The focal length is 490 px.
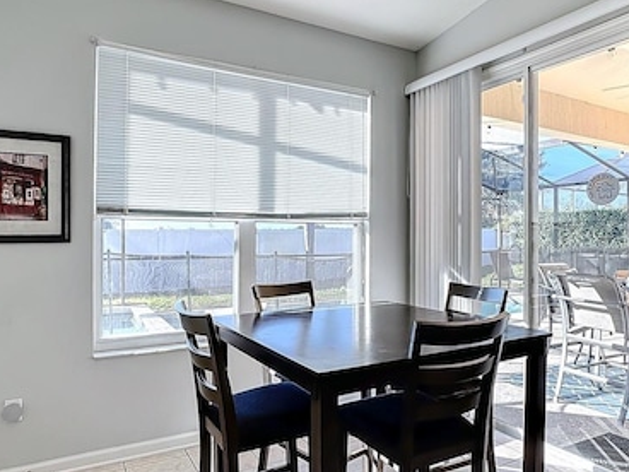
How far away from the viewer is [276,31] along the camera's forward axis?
3440 millimetres

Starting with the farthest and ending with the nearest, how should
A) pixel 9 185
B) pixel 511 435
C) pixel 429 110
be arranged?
pixel 429 110 > pixel 511 435 > pixel 9 185

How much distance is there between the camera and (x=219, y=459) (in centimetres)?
214

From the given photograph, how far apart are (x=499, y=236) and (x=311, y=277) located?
4.43 feet

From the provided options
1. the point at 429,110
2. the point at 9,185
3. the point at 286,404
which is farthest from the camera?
the point at 429,110

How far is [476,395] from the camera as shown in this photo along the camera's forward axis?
173 centimetres

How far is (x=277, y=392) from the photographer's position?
7.16ft

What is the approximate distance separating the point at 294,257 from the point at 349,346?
1.76 metres

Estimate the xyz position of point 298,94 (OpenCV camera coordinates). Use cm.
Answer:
(-11, -100, 353)

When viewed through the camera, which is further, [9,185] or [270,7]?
[270,7]

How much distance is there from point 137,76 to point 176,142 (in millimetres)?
442

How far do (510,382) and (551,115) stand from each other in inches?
69.0

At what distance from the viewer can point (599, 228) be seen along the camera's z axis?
8.95 ft

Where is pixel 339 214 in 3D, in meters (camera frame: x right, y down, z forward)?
(0.19, -0.16, 3.71)

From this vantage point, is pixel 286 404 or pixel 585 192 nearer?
pixel 286 404

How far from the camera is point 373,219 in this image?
12.6 ft

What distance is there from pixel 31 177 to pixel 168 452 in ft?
5.83

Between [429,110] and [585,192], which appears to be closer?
[585,192]

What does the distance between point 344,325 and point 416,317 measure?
1.49 ft

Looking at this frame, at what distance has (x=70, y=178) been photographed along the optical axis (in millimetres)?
2811

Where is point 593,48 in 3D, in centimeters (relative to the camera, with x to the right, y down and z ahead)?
(157, -105, 272)

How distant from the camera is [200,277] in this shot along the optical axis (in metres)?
3.26

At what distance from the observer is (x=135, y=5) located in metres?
3.00
